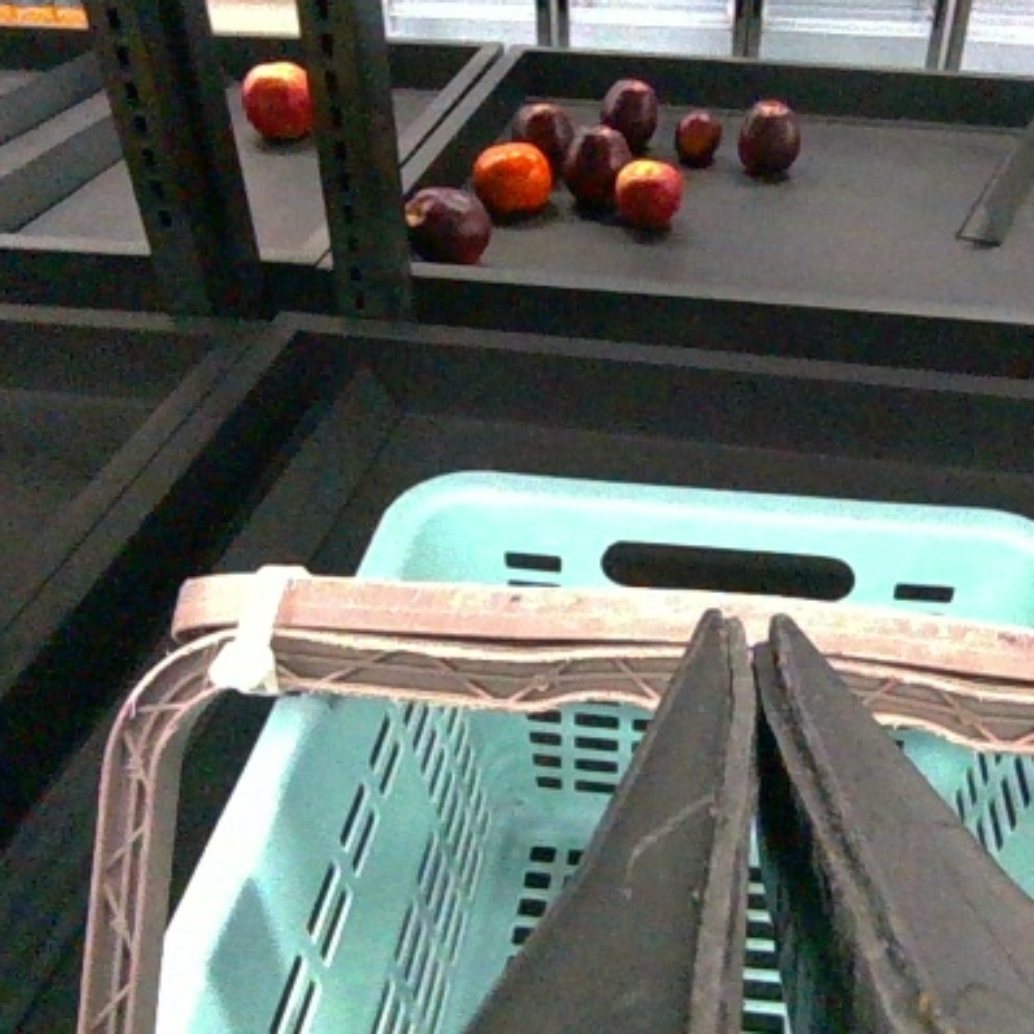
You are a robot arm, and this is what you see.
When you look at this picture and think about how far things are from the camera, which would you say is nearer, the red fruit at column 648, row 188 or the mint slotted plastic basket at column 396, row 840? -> the mint slotted plastic basket
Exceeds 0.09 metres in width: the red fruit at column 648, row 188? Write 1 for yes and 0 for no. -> 0
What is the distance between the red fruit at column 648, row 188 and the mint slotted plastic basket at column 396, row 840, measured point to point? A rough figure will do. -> ~0.87 metres
